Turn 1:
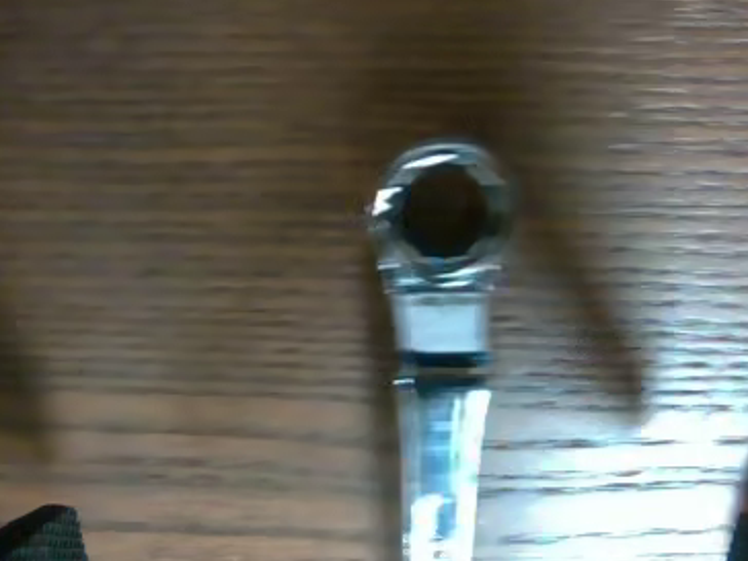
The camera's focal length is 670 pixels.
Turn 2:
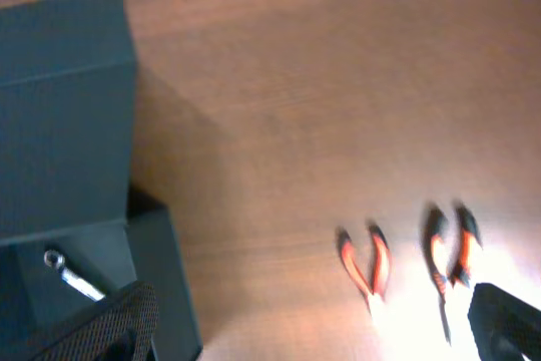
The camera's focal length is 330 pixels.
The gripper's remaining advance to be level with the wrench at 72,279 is 22 cm.
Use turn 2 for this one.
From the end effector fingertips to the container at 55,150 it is 35 cm.
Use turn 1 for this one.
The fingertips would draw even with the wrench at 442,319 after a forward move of 1 cm.
